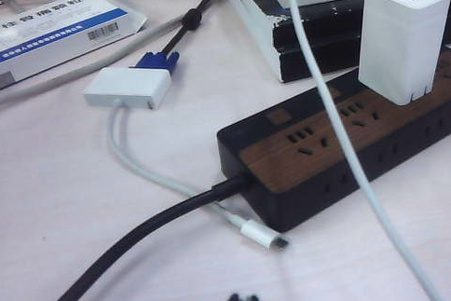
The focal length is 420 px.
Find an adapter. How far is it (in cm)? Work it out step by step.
Position in the image: (404, 18)
Opposite edges: (362, 32), (440, 48)
Apparent span = sqrt((440 - 362)**2 + (48 - 32)**2) = 80 px
Real span ~ 4.9 cm
Depth = focal length * real span / apparent span = 420 * 4.9 / 80 = 25.7 cm
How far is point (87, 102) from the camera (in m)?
0.346
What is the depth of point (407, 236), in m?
0.236
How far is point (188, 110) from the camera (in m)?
0.337
